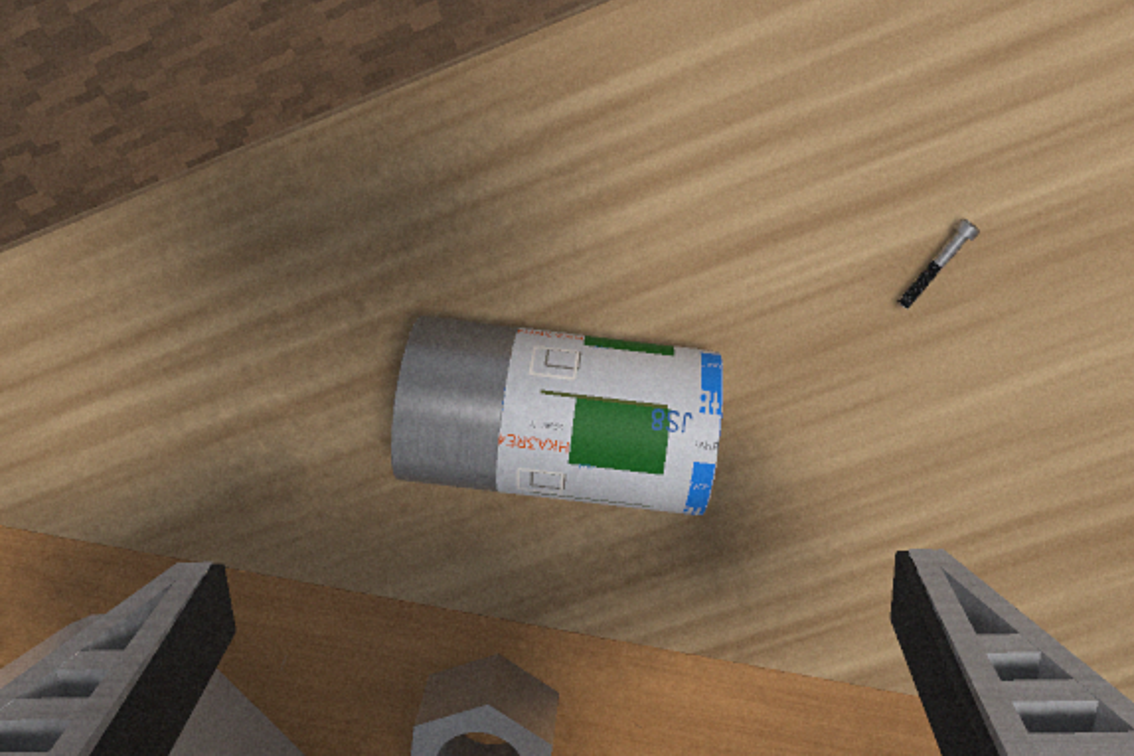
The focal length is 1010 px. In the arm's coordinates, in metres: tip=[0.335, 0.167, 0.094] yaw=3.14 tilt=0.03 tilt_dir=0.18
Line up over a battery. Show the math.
Battery: at (558, 415)
Spot straight below the gripper: (588, 397)
Gap right in the picture ≈ -0.006 m
Gap up in the picture ≈ -0.003 m
Picture right, in the arm's axes = (cos(yaw), sin(yaw)) = (cos(3.14), sin(3.14)) = (-1.000, 0.002)
Picture up, in the arm's axes = (-sin(yaw), cos(yaw)) = (-0.002, -1.000)
Move = gap right · picture right + gap up · picture up = -0.006 · (-1.000, 0.002) + (-0.003) · (-0.002, -1.000) = (0.006, 0.003) m
New position = tip + move = (0.335, 0.167) + (0.006, 0.003) = (0.341, 0.170) m
Length of the move = √(0.006² + 0.003²) = 0.007 m
Lined up to begin with (within 0.02 m)? 0.007 < 0.02, so yes
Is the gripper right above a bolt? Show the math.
Bolt: at (939, 261)
Spot straight below the gripper: (588, 397)
Gap right in the picture ≈ 0.070 m
Gap up in the picture ≈ 0.017 m
Picture right, in the arm's axes = (cos(yaw), sin(yaw)) = (cos(3.14), sin(3.14)) = (-1.000, 0.002)
Picture up, in the arm's axes = (-sin(yaw), cos(yaw)) = (-0.002, -1.000)
Move = gap right · picture right + gap up · picture up = 0.070 · (-1.000, 0.002) + 0.017 · (-0.002, -1.000) = (-0.070, -0.017) m
New position = tip + move = (0.335, 0.167) + (-0.070, -0.017) = (0.265, 0.150) m
Length of the move = √((-0.070)² + (-0.017)²) = 0.072 m
Lined up (within 0.02 m)? 0.072 ≥ 0.02, so no
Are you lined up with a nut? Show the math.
Nut: at (485, 707)
Spot straight below the gripper: (588, 397)
Gap right in the picture ≈ -0.027 m
Gap up in the picture ≈ -0.084 m
Picture right, in the arm's axes = (cos(yaw), sin(yaw)) = (cos(3.14), sin(3.14)) = (-1.000, 0.002)
Picture up, in the arm's axes = (-sin(yaw), cos(yaw)) = (-0.002, -1.000)
Move = gap right · picture right + gap up · picture up = -0.027 · (-1.000, 0.002) + (-0.084) · (-0.002, -1.000) = (0.027, 0.084) m
New position = tip + move = (0.335, 0.167) + (0.027, 0.084) = (0.362, 0.251) m
Length of the move = √(0.027² + 0.084²) = 0.088 m
Lined up (within 0.02 m)? 0.088 ≥ 0.02, so no
